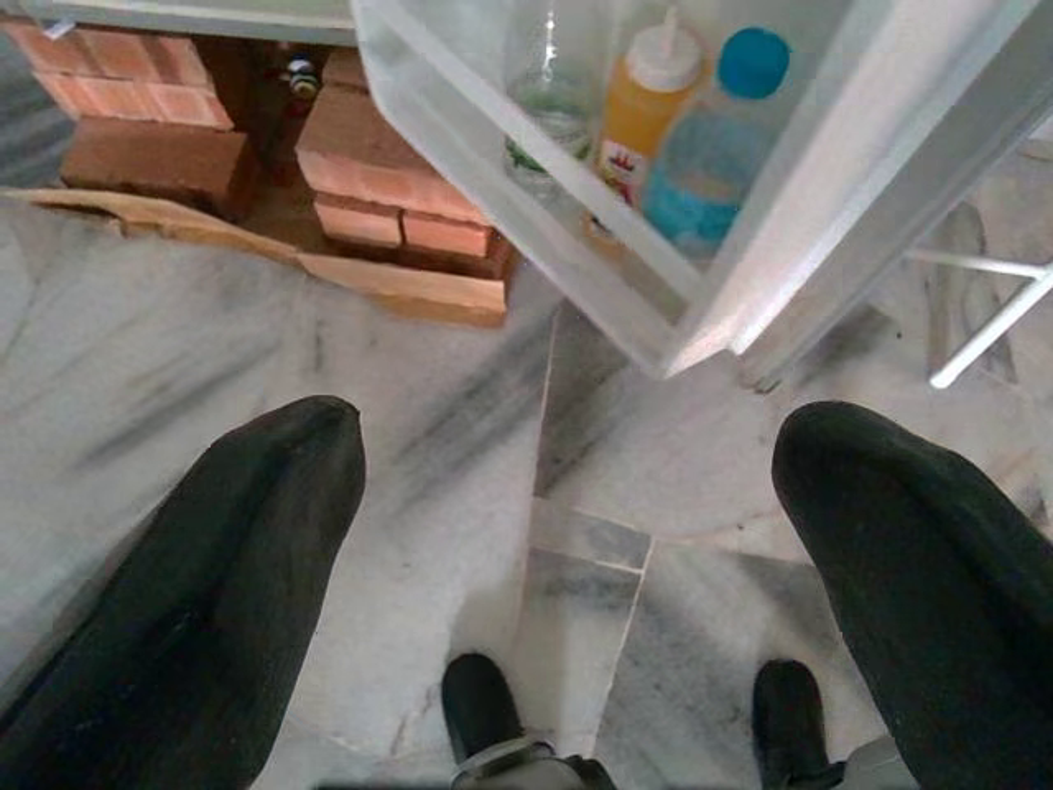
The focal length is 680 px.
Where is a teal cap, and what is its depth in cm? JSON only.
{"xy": [754, 58], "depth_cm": 30.8}
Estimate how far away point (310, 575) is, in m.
0.085
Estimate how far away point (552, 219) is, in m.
0.456
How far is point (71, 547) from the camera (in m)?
0.701
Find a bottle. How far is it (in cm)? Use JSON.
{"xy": [721, 139], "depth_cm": 34.0}
